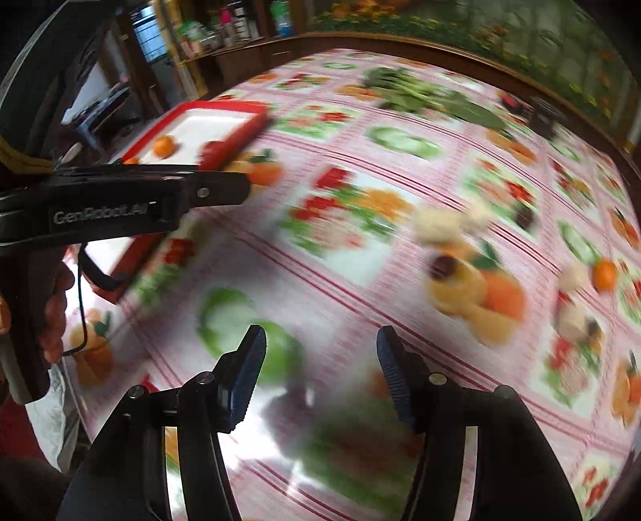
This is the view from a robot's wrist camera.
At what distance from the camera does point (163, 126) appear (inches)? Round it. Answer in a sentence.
Point (163, 126) appears at a camera distance of 12 in.
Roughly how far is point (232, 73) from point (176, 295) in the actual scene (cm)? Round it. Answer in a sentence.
From point (232, 73) to point (176, 295) it is 172 cm.
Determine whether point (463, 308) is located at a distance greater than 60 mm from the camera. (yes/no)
yes
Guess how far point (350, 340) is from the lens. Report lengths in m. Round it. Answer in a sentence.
The depth of point (350, 340) is 0.15 m.
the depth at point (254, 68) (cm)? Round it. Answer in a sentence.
The distance from the camera to point (254, 68) is 110 cm.
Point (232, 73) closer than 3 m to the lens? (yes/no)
yes
